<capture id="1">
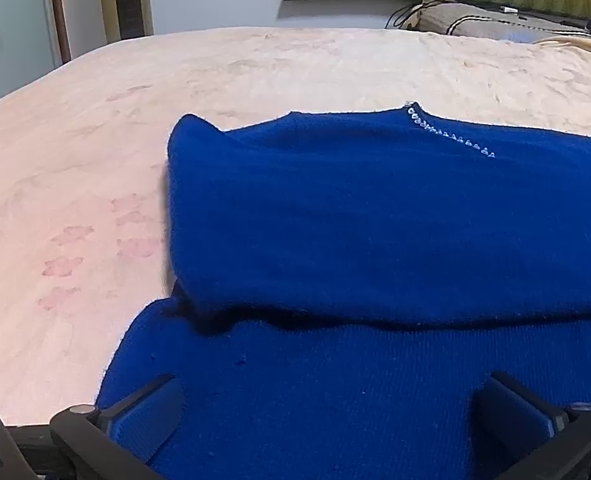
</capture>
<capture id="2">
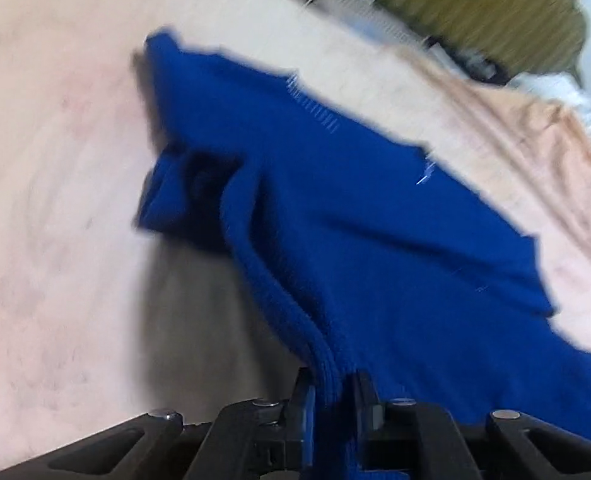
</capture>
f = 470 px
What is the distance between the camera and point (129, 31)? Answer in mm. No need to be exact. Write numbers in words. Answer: three hundred eighty-two millimetres
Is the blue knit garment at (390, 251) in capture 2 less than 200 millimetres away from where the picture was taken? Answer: no
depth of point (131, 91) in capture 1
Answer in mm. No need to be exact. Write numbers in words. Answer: four hundred thirty-one millimetres
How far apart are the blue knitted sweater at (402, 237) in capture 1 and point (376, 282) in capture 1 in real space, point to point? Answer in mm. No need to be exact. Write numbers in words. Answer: thirty millimetres
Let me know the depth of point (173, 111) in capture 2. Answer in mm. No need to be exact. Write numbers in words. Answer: three hundred millimetres
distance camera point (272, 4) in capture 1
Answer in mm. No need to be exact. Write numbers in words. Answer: one thousand three hundred nine millimetres
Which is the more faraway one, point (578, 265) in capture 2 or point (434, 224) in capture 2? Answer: point (578, 265) in capture 2
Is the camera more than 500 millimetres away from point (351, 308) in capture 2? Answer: no
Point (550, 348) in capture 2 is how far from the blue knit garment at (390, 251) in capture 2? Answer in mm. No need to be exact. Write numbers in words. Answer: one hundred seventy-nine millimetres
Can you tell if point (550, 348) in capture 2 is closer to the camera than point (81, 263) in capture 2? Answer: no
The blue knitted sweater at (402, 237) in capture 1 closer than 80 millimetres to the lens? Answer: no
